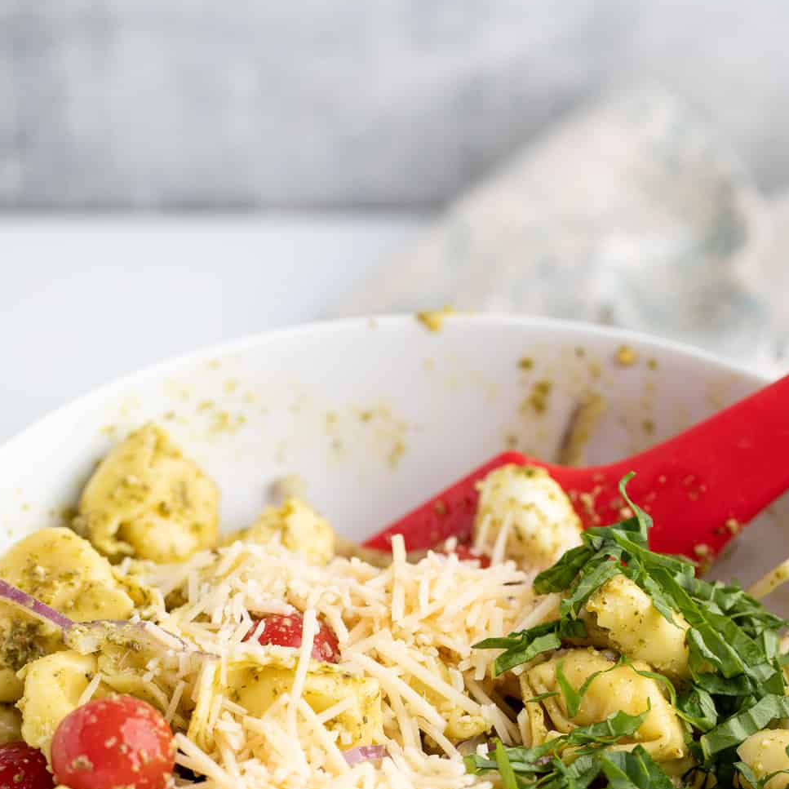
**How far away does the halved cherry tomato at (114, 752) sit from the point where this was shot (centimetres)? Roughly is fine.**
44 centimetres

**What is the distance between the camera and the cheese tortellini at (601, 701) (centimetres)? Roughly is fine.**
48 centimetres

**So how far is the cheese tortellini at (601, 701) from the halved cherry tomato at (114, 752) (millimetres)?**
107 millimetres

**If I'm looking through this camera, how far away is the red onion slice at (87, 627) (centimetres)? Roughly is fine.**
48 centimetres

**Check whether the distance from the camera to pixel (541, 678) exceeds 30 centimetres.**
yes

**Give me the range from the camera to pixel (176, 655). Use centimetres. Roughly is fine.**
48 centimetres

